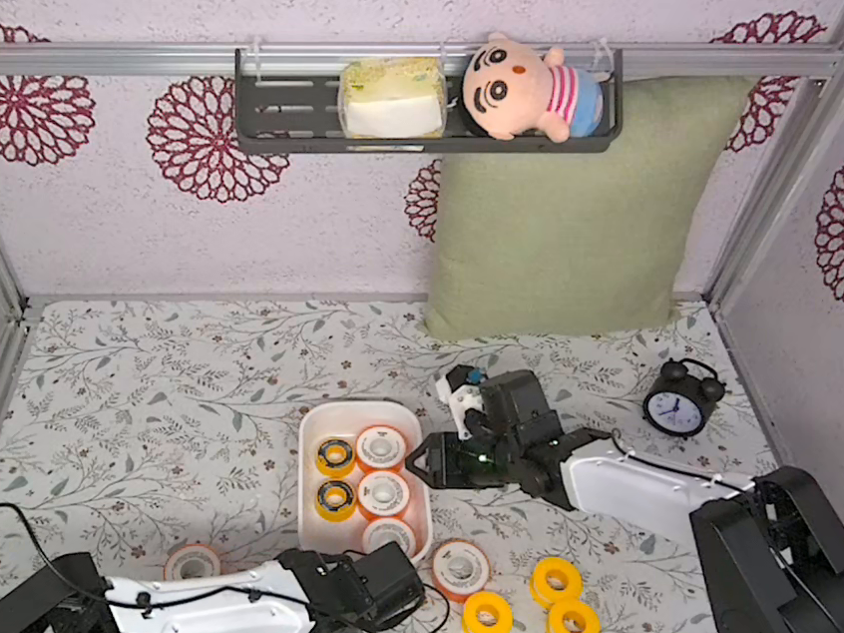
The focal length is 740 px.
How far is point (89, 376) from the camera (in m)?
1.141
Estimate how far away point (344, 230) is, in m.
1.193
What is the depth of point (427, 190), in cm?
114.3
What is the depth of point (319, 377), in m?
1.140
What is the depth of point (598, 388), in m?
1.129
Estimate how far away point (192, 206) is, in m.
1.148
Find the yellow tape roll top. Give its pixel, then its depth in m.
(554, 579), 0.920 m
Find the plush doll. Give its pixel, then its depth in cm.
(512, 89), 85.9 cm
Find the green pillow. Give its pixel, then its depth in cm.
(527, 243), 103.2 cm
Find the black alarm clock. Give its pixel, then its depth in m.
(684, 392), 1.020 m
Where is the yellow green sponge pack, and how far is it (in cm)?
(381, 98), 91.7 cm
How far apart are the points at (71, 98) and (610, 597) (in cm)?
95.9
